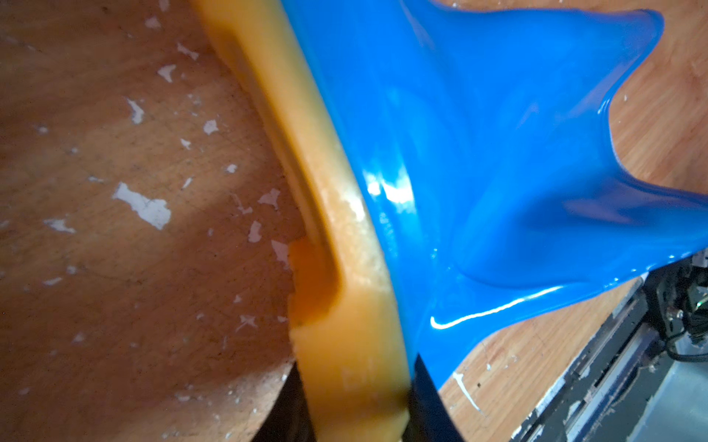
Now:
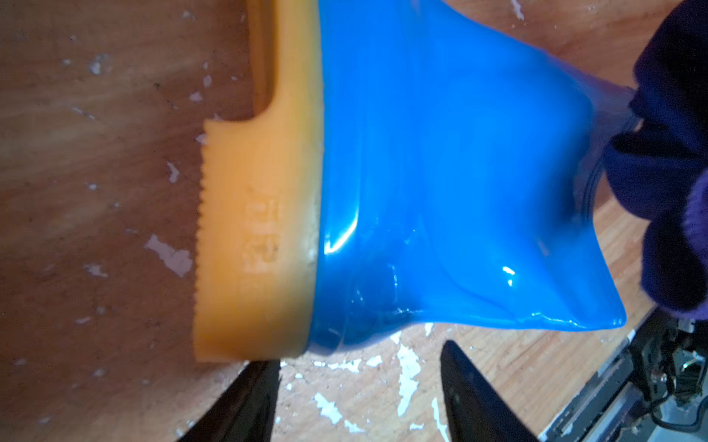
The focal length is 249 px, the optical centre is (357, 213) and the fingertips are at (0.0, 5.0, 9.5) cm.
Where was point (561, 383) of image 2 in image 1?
[577, 325]
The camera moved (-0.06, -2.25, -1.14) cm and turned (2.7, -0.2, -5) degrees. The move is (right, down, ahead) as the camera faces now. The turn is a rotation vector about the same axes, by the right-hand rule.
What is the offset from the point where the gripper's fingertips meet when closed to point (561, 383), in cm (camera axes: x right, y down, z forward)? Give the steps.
Same point in image 1: (577, 325)
Lens distortion: small, but non-square pixels can throw off triangulation
Depth ≈ 20.1 cm
Right of the camera ≈ 16.5 cm
Down from the camera ≈ 12.9 cm
From the fingertips = (right, down, depth) − fingertips = (16.5, 12.9, 20.1) − (0.0, 5.0, 9.5) = (16.5, 7.9, 10.6) cm
If I closed now, would that point be between the fingertips? no
